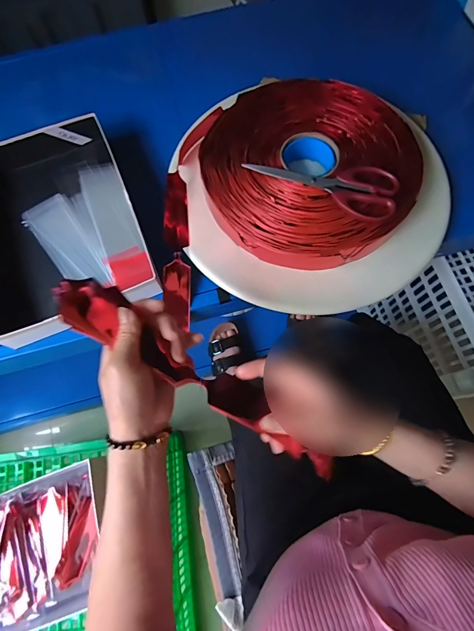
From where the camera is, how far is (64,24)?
1.039m

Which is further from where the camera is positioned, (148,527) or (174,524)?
(174,524)

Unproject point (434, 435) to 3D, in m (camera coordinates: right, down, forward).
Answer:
(0.192, 0.117, 0.327)

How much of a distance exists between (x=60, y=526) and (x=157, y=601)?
35.1 centimetres

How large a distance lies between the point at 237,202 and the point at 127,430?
312 millimetres

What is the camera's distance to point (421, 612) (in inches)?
8.38

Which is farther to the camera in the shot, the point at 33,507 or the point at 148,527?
the point at 33,507

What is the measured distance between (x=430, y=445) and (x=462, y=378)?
1.351 feet

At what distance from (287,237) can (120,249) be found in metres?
0.245

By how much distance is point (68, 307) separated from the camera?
281 millimetres

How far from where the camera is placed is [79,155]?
0.539 m

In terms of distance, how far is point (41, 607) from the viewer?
0.518 m

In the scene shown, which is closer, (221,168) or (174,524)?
(221,168)

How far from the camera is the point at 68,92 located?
0.616 m

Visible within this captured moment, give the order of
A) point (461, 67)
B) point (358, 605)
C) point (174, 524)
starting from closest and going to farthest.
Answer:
point (358, 605)
point (461, 67)
point (174, 524)

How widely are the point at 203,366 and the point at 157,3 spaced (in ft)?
4.234

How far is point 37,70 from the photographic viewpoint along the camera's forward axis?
2.118ft

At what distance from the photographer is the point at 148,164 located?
1.834 ft

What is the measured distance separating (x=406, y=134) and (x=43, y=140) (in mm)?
542

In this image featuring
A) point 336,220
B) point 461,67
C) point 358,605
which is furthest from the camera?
point 461,67

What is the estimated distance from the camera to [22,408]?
1.111m

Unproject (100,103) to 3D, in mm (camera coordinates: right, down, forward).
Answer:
(-242, -377, 598)

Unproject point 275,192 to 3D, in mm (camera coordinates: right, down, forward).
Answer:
(52, -166, 453)
